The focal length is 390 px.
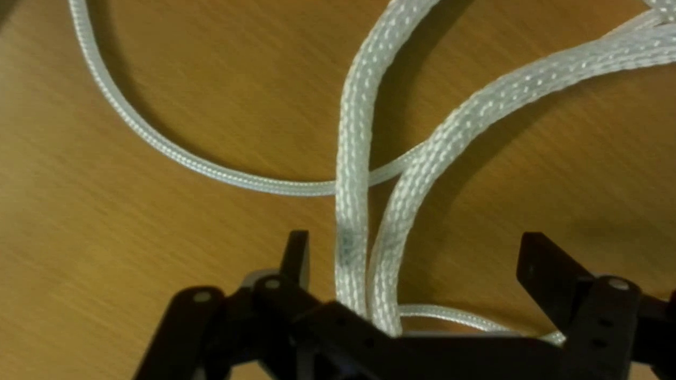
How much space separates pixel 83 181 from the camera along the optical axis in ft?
0.594

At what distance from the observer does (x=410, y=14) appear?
15.2 centimetres

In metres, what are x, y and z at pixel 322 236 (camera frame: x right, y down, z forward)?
(-0.007, 0.022, 0.186)

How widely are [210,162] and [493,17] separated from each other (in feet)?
0.442

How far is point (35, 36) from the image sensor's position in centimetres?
16.4

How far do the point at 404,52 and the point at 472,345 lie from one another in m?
0.119

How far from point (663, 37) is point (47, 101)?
24.8cm

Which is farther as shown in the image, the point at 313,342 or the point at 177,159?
the point at 177,159

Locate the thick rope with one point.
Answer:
(353, 158)

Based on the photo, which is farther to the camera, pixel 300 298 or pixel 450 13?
pixel 450 13

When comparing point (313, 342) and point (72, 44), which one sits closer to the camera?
point (313, 342)

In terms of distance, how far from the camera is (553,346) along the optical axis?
0.091 meters

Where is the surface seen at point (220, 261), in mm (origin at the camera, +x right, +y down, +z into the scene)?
(-57, 35, 191)

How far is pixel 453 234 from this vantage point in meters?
0.185

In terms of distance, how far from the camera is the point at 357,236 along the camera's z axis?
170mm

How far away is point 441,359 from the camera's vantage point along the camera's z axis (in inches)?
3.31

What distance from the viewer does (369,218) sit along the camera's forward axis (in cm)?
18.2

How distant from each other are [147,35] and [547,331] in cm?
23.2
